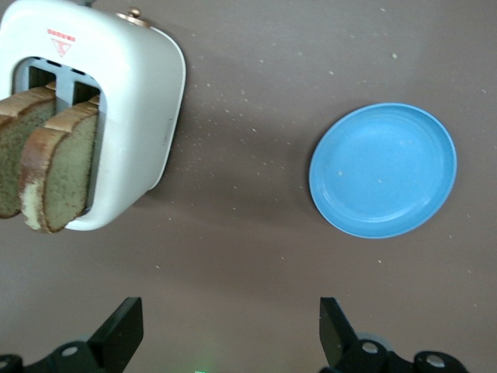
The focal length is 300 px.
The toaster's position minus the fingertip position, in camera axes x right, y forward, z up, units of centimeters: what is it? (-11.0, 9.2, 17.7)
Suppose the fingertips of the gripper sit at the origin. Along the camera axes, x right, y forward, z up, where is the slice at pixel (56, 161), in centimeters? (-14.2, 6.9, 8.4)
